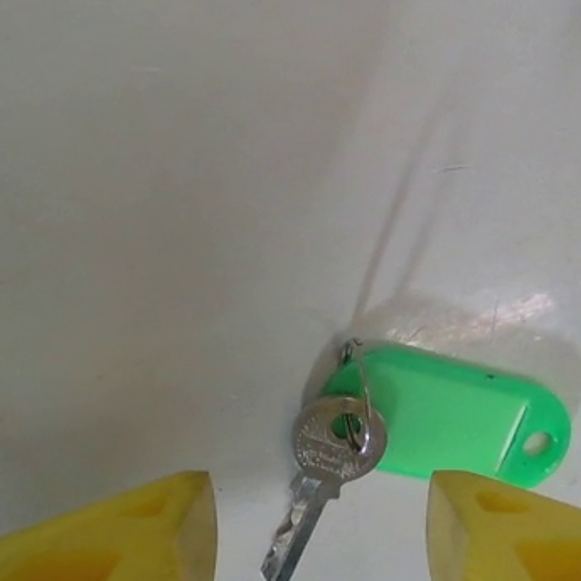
What is the depth gap between the gripper fingertips and the green-tagged key located at 445,420, along the approach direction only? -> 23 millimeters.
Which way, and how far, should the hand shift sideways to be centered on the green-tagged key located at 445,420? -> 22 millimeters to the right.
